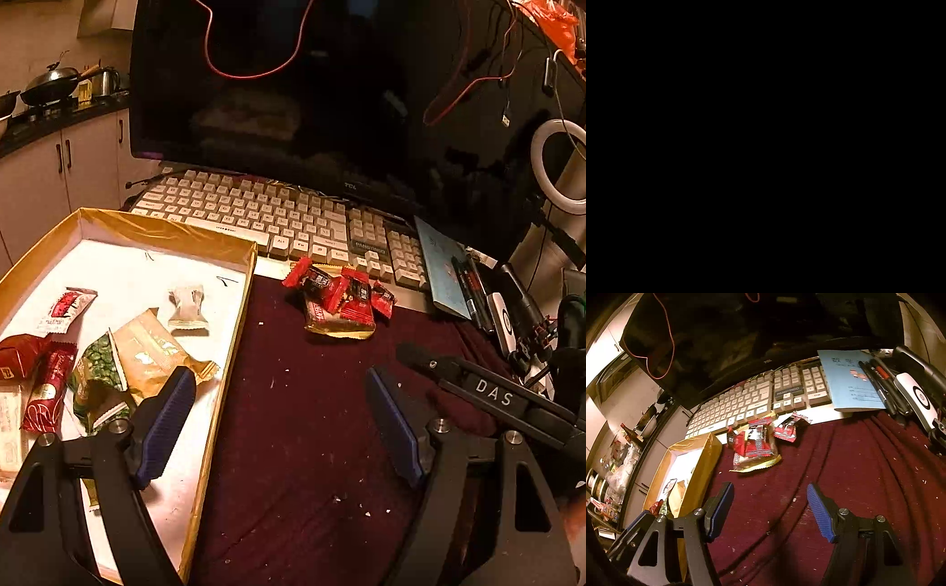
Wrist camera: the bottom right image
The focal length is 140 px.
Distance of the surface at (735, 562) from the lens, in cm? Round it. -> 13 cm
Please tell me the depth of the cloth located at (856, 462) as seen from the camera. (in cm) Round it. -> 14 cm
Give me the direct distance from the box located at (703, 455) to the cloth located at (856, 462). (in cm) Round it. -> 24 cm
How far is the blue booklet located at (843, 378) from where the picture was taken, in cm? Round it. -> 18 cm
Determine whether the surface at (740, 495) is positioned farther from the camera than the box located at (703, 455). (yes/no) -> No
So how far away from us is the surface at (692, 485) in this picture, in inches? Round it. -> 8 in
